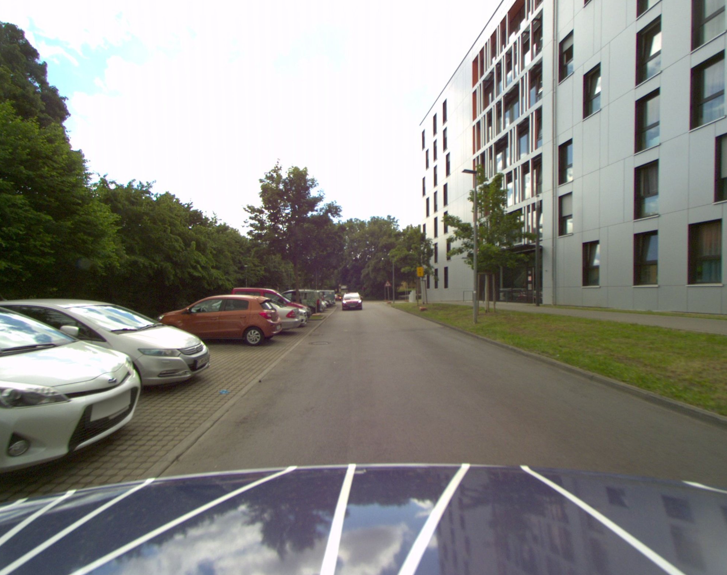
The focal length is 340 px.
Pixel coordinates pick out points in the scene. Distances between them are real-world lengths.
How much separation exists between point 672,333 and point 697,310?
6.11 metres

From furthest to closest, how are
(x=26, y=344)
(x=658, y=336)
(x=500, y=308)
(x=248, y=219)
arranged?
(x=248, y=219) → (x=500, y=308) → (x=658, y=336) → (x=26, y=344)

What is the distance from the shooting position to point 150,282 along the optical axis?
18.4 metres

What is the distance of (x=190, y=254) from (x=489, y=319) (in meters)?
16.4

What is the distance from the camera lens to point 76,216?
12345 mm

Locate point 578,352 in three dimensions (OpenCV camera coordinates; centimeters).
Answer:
(488, 148, 781)

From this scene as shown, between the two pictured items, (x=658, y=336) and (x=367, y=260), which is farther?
(x=367, y=260)

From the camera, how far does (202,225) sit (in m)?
25.4

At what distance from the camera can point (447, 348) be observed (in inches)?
386

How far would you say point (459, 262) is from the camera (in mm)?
31539

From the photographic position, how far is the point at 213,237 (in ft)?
87.3

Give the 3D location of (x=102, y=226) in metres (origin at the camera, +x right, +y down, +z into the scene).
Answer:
(-9.65, -2.22, 12.12)

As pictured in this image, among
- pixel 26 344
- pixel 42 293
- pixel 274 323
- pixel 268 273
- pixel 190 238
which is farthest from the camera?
pixel 268 273

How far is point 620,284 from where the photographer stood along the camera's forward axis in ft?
50.5

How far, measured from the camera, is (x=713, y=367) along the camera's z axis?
19.3 feet

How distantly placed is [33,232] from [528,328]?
1640 cm

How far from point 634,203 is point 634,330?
8611 millimetres

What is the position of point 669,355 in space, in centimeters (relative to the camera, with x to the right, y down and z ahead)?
(597, 133, 675)

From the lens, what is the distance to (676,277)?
13.1 metres

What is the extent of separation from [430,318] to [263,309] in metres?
10.4

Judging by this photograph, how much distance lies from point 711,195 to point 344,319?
16.6 m

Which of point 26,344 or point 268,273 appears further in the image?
point 268,273
